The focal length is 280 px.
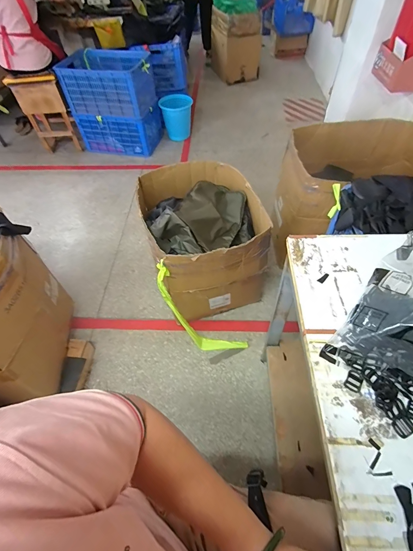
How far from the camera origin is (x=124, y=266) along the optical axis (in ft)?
5.25

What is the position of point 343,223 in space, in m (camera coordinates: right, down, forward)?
(0.470, -0.179, 0.958)

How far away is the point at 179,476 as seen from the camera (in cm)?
32.9

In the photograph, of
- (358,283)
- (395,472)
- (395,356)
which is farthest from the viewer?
(358,283)

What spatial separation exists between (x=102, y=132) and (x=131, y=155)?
0.26 m

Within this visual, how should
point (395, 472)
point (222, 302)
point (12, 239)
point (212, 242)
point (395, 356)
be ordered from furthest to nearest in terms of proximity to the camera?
1. point (222, 302)
2. point (212, 242)
3. point (12, 239)
4. point (395, 356)
5. point (395, 472)

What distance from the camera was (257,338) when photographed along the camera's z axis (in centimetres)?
132.4

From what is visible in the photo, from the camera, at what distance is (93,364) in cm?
127.2

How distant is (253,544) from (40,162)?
107.94 inches

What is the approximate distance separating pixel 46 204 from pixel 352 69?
7.167 feet

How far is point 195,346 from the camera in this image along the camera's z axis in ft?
4.35

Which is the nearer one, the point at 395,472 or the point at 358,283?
the point at 395,472

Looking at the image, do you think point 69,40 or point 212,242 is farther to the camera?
point 69,40

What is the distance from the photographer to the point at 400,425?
1.494 feet

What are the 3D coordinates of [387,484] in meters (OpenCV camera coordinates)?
(0.263, 0.305, 0.412)

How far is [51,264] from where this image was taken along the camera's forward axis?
1664 mm

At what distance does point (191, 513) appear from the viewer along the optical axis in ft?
1.04

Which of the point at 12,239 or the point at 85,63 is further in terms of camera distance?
the point at 85,63

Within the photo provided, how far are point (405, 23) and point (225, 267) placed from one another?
1462 millimetres

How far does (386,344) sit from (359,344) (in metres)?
0.05

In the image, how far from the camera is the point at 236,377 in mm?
1239

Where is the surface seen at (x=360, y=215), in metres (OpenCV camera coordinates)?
(0.477, -0.188, 0.865)
